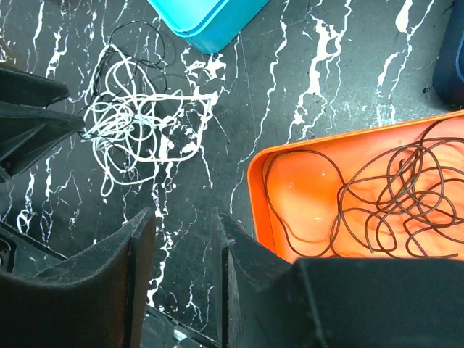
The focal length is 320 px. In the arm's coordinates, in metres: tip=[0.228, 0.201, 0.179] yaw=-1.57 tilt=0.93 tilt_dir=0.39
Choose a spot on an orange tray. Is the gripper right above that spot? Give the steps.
Orange tray: pixel (304, 184)
Spot straight below the gripper: (251, 193)
Error right in the image ≈ 0.035 m
Error up in the image ≈ 0.005 m
Image right, in the arm's axes = (cos(yaw), sin(yaw)) = (cos(-1.57), sin(-1.57)) = (0.001, -1.000)
Image up, in the arm's axes = (-sin(yaw), cos(yaw)) = (1.000, 0.001)
Move = error right × image right + error up × image up = 0.035 × (0.001, -1.000) + 0.005 × (1.000, 0.001) = (0.005, -0.035) m
Goal = tip + move = (0.228, 0.201) + (0.005, -0.035) = (0.233, 0.166) m
Length of the move = √(0.005² + (-0.035)²) = 0.035 m
Lined up (within 0.02 m)? 0.035 ≥ 0.02, so no
